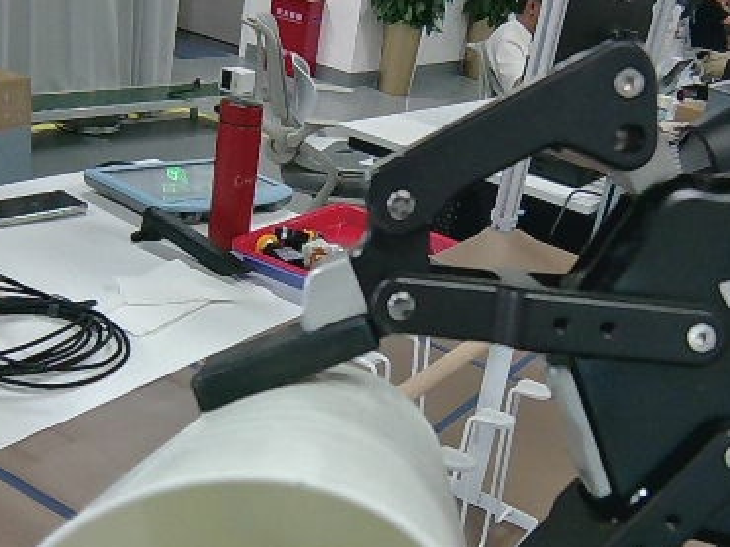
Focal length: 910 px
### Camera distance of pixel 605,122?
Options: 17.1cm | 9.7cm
17.1cm

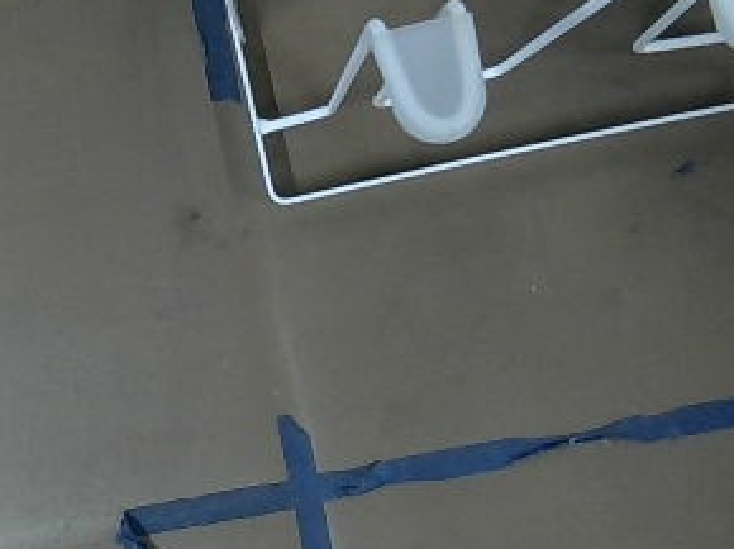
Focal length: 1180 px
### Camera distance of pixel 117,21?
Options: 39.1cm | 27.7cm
39.1cm

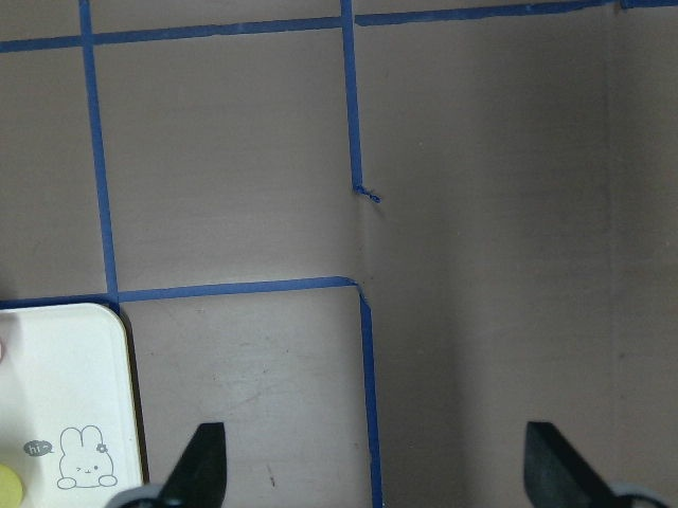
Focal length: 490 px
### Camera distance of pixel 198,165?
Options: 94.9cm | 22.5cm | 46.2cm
46.2cm

